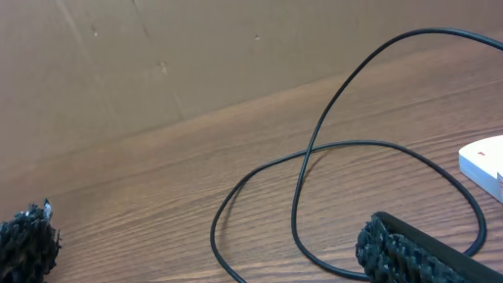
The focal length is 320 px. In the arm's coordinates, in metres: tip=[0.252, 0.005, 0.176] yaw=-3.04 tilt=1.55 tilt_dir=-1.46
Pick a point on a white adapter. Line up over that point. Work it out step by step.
White adapter: at (494, 159)
Spot straight below the gripper: below the image
Offset right in the image ≈ 0.204 m
Offset up in the image ≈ 0.166 m
Image right, in the arm's axes = (cos(yaw), sin(yaw)) = (cos(-3.04), sin(-3.04)) = (-0.995, -0.101)
Image up, in the arm's axes = (-sin(yaw), cos(yaw)) = (0.101, -0.995)
Move = offset right × image right + offset up × image up = 0.204 × (-0.995, -0.101) + 0.166 × (0.101, -0.995) = (-0.186, -0.186) m
Goal = tip + move = (0.252, 0.005) + (-0.186, -0.186) = (0.066, -0.181) m
Distance to move = √((-0.186)² + (-0.186)²) = 0.263 m
Lined up before moving (within 0.02 m)? 0.263 ≥ 0.02, so no
